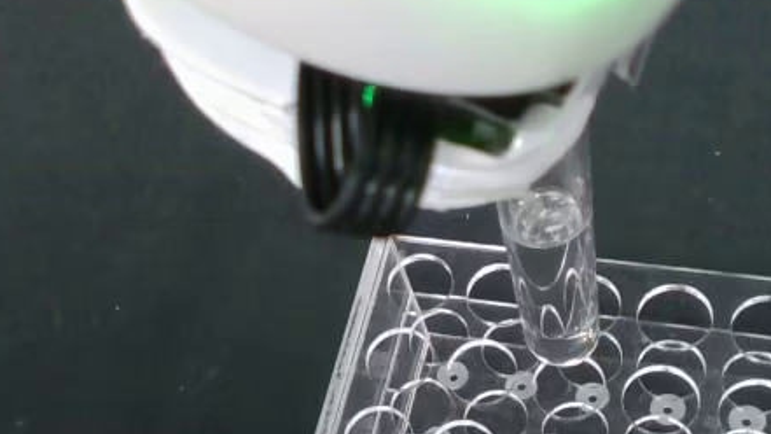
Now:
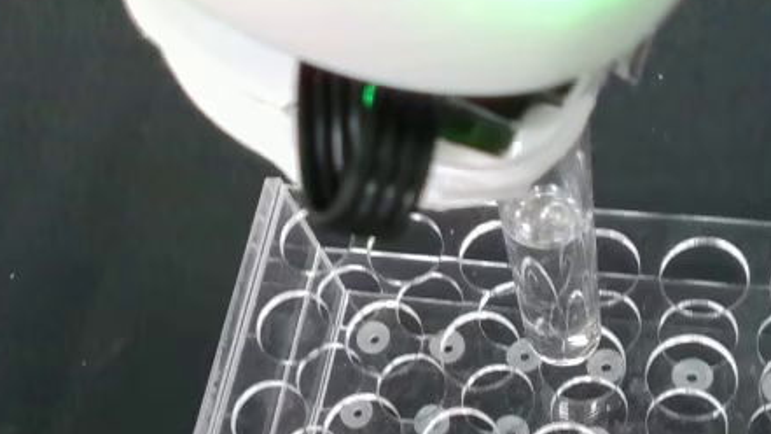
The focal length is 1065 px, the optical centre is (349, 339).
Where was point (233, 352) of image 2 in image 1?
[345, 379]
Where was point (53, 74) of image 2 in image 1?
[156, 127]
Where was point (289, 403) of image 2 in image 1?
[383, 429]
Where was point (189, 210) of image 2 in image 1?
[282, 255]
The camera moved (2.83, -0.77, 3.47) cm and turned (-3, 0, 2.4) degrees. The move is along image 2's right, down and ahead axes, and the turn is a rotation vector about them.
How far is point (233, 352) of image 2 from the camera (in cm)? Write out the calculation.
In image 1: (345, 379)
Lens distortion: small
Corrected for the turn = (345, 379) rotated by (3, 0, -2.4) degrees = (346, 323)
Disparity in x = 346 − 233 = 113 px
Pixels from centre = 346 − 349 = -3 px
Depth = (focal length × move right − pixels from centre × move ahead) / disparity = (1065 × 2.83 − (-3) × 3.47) / 113 = (3013.95 − (-10.41)) / 113 = 3024.36 / 113 = 26.8 cm
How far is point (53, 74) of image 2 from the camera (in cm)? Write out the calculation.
In image 1: (156, 127)
Lens distortion: small
Corrected for the turn = (156, 127) rotated by (3, 0, -2.4) degrees = (144, 77)
Disparity in x = 144 − 53 = 91 px
Pixels from centre = 144 − 349 = -205 px
Depth = (focal length × move right − pixels from centre × move ahead) / disparity = (1065 × 2.83 − (-205) × 3.47) / 91 = (3013.95 − (-711.35)) / 91 = 3725.3 / 91 = 40.9 cm
